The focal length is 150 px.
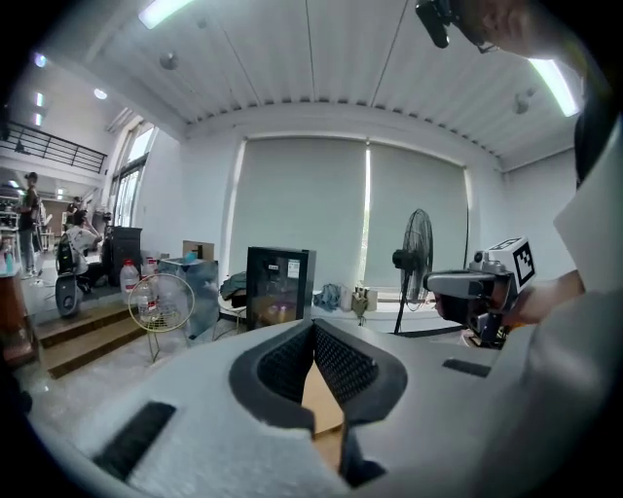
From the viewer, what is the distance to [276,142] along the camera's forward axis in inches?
71.68

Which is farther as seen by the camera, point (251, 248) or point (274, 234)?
point (274, 234)

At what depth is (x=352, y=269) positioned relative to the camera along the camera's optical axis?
182.1cm

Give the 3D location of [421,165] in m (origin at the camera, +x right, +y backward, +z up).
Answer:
(1.630, -1.701, 1.204)

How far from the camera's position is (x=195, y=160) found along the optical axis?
1683 mm

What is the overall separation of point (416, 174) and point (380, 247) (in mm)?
1214

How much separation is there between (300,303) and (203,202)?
1865 mm

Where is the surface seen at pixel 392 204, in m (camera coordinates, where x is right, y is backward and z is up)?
(1.074, -1.758, 0.563)

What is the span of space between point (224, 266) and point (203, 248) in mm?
351

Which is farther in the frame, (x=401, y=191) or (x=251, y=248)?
(x=401, y=191)

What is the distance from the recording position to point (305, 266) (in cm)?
82.5

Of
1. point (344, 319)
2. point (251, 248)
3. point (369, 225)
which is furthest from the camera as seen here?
point (369, 225)

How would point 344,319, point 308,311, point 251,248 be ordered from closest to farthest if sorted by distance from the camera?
1. point 251,248
2. point 308,311
3. point 344,319

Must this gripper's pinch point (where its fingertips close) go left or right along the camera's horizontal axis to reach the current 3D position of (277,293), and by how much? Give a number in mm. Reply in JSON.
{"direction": "left", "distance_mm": 209}

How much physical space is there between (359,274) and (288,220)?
114.1cm

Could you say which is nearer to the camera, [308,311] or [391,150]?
[308,311]

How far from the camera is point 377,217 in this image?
1.777m

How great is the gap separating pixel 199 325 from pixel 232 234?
1198mm

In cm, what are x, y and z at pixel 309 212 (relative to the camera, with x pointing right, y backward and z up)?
(-2.8, -182.2, 43.9)

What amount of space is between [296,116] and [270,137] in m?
0.498

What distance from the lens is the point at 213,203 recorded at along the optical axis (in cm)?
166.7

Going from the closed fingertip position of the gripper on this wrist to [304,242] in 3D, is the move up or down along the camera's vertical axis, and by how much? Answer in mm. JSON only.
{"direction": "up", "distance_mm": 111}

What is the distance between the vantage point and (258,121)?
1591mm

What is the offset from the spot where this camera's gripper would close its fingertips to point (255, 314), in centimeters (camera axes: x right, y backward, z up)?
(-37.2, -76.8, -38.8)

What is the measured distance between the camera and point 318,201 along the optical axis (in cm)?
181.1

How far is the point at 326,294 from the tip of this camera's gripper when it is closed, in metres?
1.638

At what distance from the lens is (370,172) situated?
1761mm
